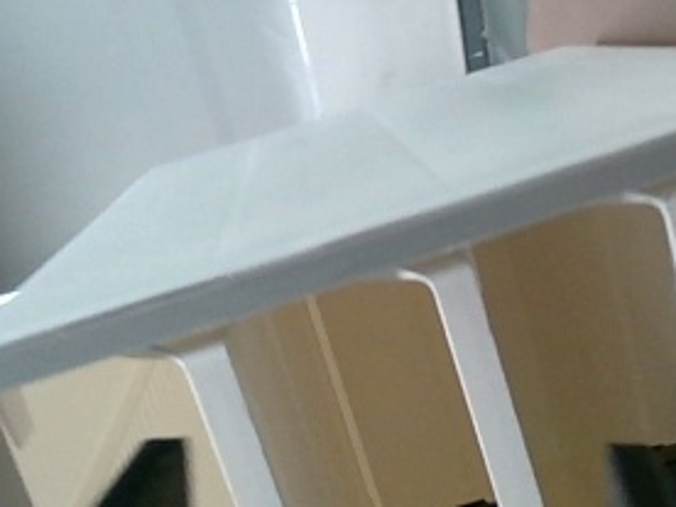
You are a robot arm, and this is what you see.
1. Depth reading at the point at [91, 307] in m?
0.252
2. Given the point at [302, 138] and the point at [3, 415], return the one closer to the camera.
point at [3, 415]
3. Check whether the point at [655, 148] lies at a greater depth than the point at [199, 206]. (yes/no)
no
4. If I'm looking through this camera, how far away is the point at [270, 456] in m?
0.264
